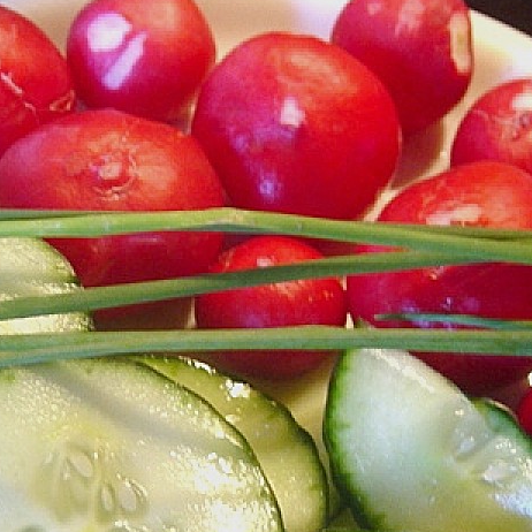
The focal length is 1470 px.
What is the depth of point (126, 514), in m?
0.17
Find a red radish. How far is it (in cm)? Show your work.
Location: (115, 184)
Edge pixels: (9, 150), (221, 235)
Apparent size = √((221 - 9)² + (235 - 150)²) = 228 px
Actual size ≈ 3.2 cm
Depth = focal length × actual size / apparent size = 1470 × 3.2 / 228 = 20.6 cm
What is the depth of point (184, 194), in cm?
20.5
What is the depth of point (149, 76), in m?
0.22
